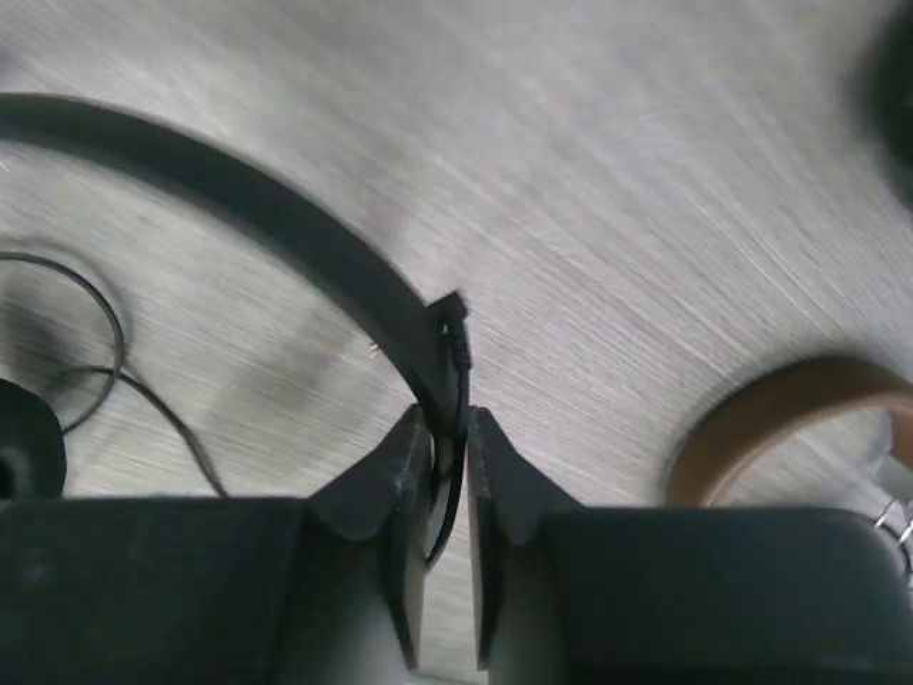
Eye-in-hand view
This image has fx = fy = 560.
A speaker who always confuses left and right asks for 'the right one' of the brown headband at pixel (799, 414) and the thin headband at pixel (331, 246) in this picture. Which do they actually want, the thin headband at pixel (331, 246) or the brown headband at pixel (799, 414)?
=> The thin headband.
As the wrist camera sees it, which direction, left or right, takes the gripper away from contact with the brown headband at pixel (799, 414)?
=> Left.
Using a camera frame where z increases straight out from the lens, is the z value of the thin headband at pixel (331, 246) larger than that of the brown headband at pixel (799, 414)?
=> No.
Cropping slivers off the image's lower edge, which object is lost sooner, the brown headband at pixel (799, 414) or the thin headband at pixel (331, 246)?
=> The brown headband.
